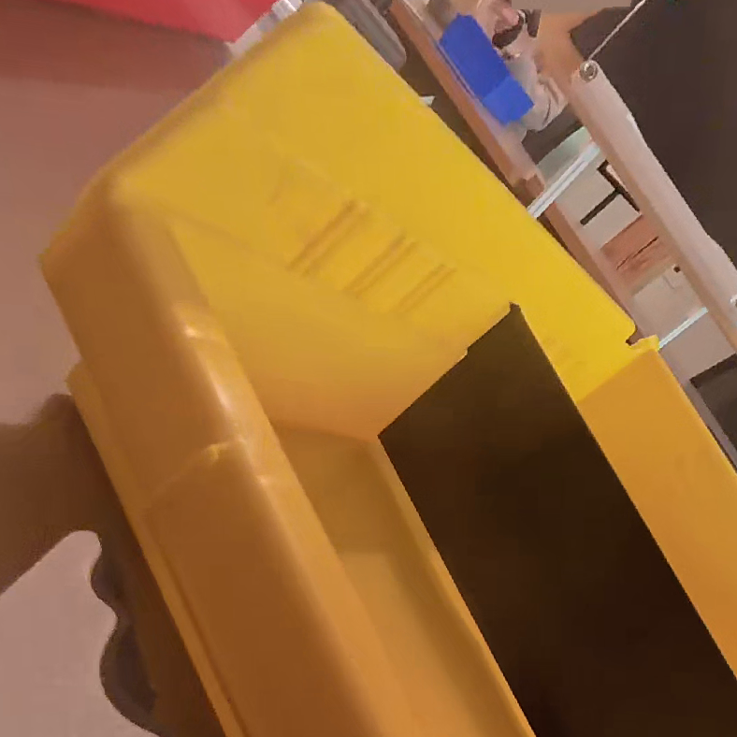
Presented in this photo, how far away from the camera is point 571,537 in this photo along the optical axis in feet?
0.804

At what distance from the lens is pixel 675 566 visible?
0.342 metres

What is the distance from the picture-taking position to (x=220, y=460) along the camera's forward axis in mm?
141

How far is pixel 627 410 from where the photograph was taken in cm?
36.9

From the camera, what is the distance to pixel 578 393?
36.7 centimetres
